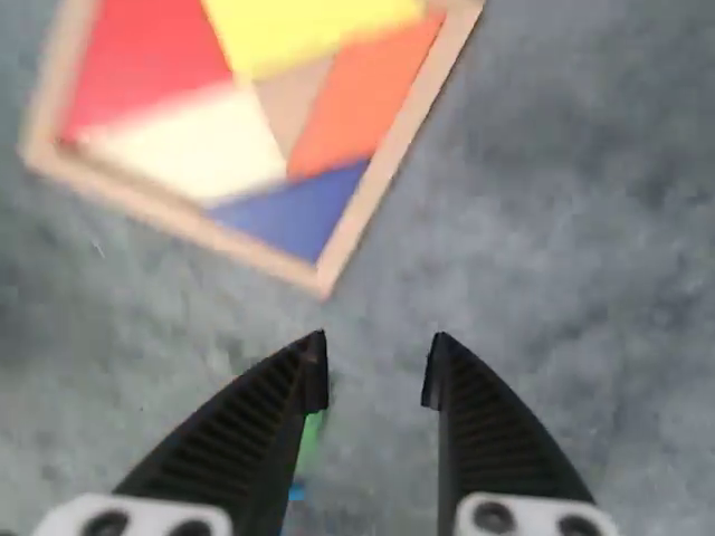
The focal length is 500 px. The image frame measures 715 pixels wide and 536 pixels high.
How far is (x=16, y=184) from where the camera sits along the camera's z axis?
0.615 feet

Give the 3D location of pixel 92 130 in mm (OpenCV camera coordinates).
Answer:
(-96, -48, 176)

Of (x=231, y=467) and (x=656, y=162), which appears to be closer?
(x=231, y=467)

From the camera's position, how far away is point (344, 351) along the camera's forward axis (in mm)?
212

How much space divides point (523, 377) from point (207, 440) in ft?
0.52

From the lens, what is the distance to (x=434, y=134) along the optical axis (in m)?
0.18

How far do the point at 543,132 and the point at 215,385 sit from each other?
167 mm

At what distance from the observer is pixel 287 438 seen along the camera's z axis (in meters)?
0.10

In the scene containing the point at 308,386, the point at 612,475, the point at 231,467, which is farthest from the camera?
the point at 612,475

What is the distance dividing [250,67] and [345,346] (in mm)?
112

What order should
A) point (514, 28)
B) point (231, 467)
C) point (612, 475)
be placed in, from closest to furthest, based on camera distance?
point (231, 467) → point (514, 28) → point (612, 475)

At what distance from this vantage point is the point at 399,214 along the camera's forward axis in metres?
0.19

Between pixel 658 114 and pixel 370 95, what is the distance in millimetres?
101

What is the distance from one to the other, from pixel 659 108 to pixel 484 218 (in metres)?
0.07

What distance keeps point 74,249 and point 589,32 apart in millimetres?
203

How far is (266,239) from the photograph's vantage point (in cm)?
18.9

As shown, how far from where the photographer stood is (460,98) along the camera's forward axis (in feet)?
0.58

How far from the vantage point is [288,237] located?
18.8cm

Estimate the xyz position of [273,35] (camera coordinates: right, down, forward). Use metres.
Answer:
(-0.031, -0.075, 0.163)

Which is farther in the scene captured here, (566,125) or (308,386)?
(566,125)

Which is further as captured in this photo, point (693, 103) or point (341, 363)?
point (341, 363)

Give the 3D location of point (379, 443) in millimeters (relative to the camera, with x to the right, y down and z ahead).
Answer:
(5, 80, 229)

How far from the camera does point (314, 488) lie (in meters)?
0.24
